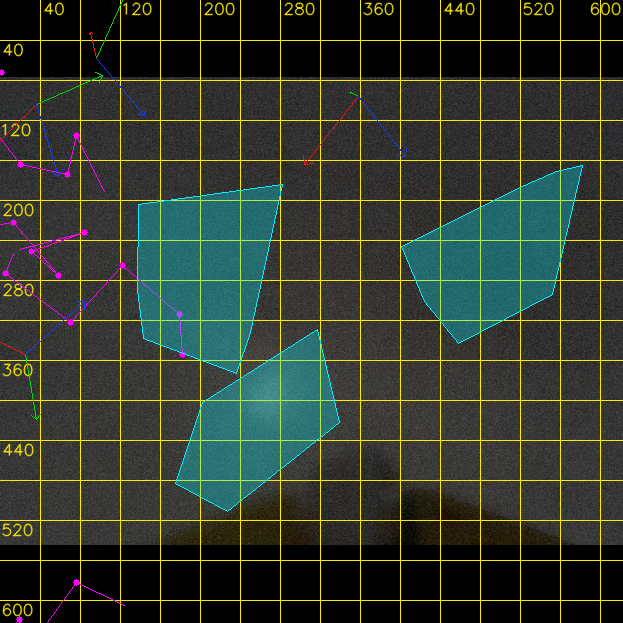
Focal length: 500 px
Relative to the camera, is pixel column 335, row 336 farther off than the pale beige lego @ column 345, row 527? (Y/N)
Y
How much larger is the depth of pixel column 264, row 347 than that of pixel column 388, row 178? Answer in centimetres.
Pixel column 264, row 347 is 2.9 cm farther back.
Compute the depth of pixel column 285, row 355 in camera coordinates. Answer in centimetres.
Estimated at 18.8 cm.
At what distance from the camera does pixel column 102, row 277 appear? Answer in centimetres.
Roughly 20.0 cm from the viewpoint.
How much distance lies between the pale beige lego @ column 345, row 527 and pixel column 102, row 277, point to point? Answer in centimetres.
About 16.2 cm apart.
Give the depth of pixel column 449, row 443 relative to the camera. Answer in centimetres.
I'd say 18.0 cm.
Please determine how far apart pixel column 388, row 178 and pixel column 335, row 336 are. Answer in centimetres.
Approximately 5.7 cm.
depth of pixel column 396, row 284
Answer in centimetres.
About 17.0 cm from the camera.
